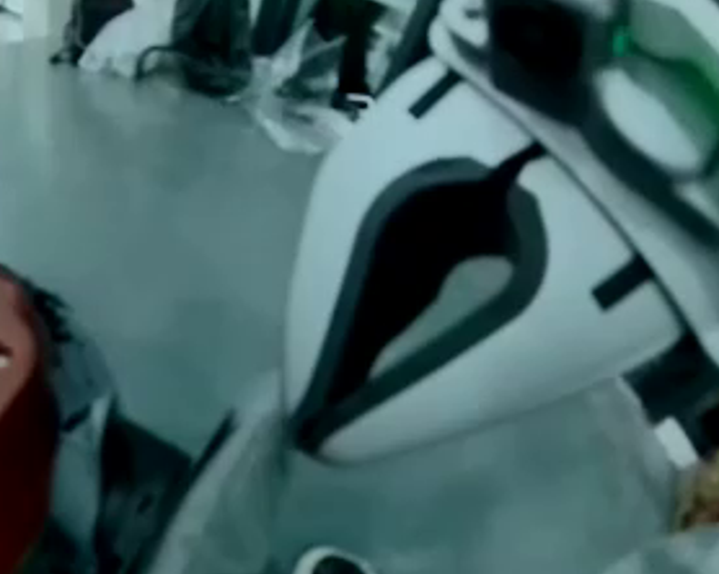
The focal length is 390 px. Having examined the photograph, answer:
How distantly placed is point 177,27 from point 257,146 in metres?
0.72

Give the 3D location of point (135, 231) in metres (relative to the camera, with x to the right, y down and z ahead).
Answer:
(-0.506, -0.153, 0.828)

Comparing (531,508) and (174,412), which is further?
(531,508)

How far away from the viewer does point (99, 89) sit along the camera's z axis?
4.558 feet

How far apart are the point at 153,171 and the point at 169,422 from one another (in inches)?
32.16

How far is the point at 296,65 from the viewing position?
4.476 ft

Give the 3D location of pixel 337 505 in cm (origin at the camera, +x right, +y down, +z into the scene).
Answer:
(-1.8, 31.5, 51.8)

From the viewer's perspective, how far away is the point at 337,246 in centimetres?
10.3

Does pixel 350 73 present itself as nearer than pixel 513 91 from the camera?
No

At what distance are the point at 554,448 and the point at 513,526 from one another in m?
0.26

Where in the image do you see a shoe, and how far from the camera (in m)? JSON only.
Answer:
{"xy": [347, 572], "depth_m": 0.392}

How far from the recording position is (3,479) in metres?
0.07

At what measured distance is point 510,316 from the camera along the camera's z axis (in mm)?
81

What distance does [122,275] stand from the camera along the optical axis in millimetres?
713

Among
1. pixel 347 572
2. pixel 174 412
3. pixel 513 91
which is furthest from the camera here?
pixel 174 412

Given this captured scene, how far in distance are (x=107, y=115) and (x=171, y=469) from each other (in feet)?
5.09

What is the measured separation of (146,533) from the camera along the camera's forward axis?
0.331 feet

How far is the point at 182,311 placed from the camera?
0.71m
